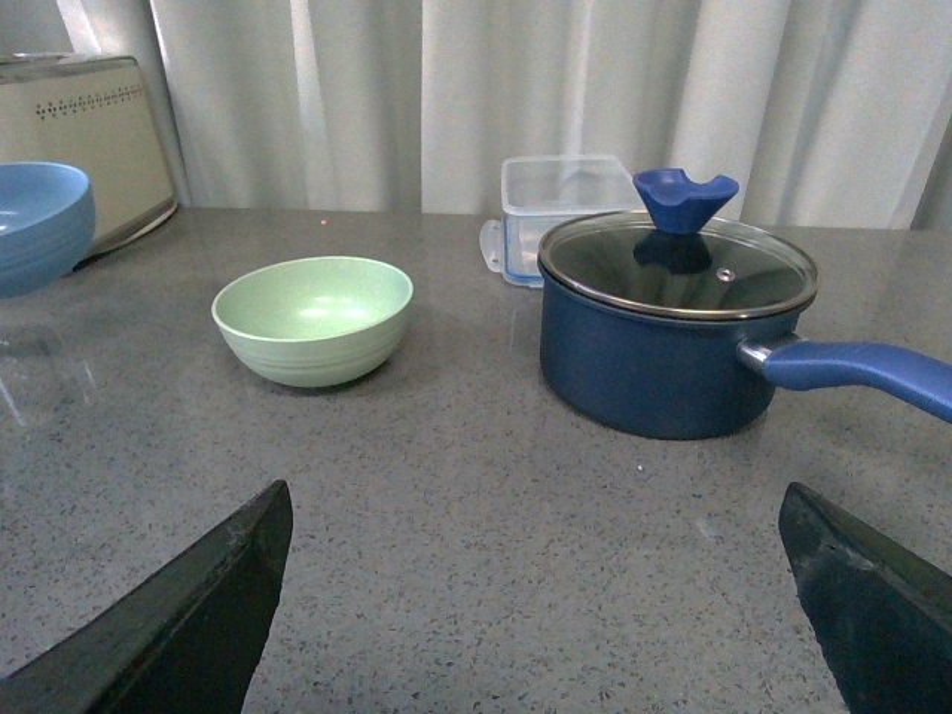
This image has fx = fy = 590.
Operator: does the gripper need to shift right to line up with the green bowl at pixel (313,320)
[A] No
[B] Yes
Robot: A
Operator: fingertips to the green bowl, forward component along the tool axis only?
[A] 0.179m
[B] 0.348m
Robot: B
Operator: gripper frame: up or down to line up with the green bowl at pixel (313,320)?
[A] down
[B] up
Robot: A
